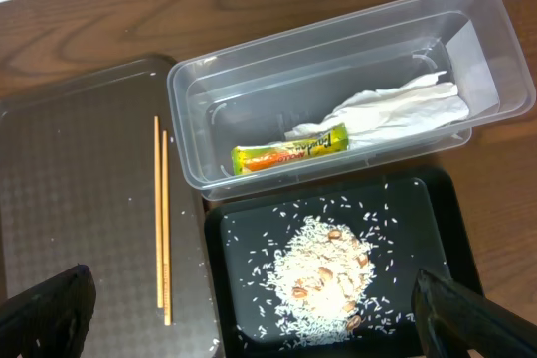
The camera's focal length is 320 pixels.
The side offset from the fingertips to the black tray @ x=427, y=234 works out to 20 cm to the right.
The along-axis distance from the fingertips to the brown tray @ x=65, y=139 works out to 35 cm.
Depth-wise, along the approach, the black tray @ x=427, y=234 lies in front of the fingers by 23 cm.
Horizontally, the brown tray @ x=65, y=139 is offset from the gripper to the left.
